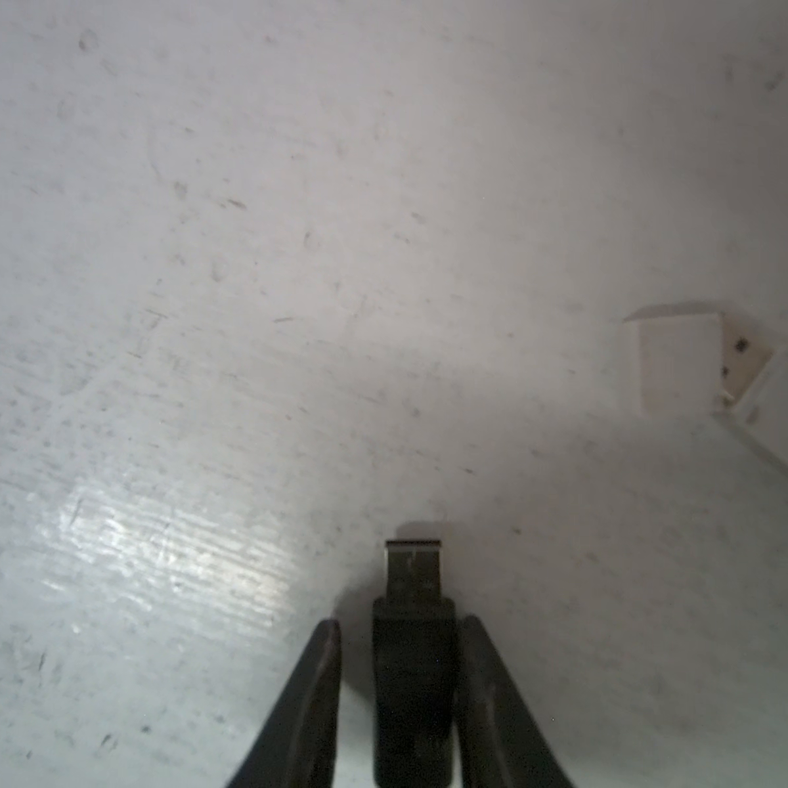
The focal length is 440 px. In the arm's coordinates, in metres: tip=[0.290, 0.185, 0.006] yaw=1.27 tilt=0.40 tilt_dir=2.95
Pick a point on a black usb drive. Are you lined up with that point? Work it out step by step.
Black usb drive: pixel (413, 655)
Going straight down, the gripper lands at: (399, 642)
Gap right in the image ≈ 0.004 m
Gap up in the image ≈ 0.001 m
Image right, in the arm's axes = (cos(yaw), sin(yaw)) = (cos(1.27), sin(1.27)) = (0.296, 0.955)
Image up, in the arm's axes = (-sin(yaw), cos(yaw)) = (-0.955, 0.296)
Move = gap right · image right + gap up · image up = 0.004 · (0.296, 0.955) + 0.001 · (-0.955, 0.296) = (0.000, 0.004) m
Goal = tip + move = (0.290, 0.185) + (0.000, 0.004) = (0.290, 0.189) m
Length of the move = √(0.000² + 0.004²) = 0.004 m
Lined up (within 0.02 m)? 0.004 < 0.02, so yes
